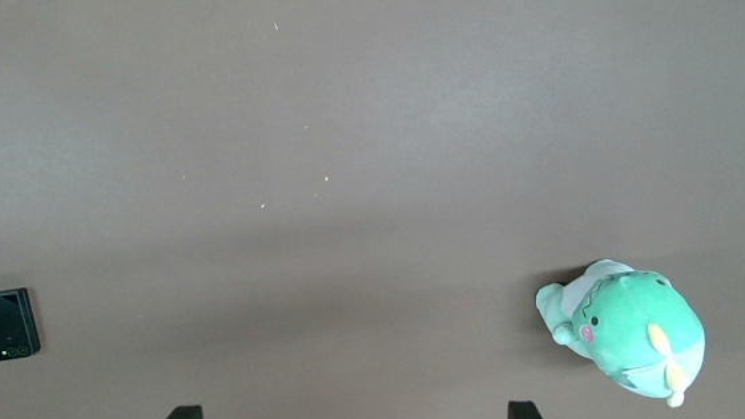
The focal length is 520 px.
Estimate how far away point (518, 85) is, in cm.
57.8
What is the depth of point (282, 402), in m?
0.637
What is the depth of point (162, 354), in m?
0.631
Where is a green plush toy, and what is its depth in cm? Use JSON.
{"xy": [621, 317], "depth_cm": 43.9}
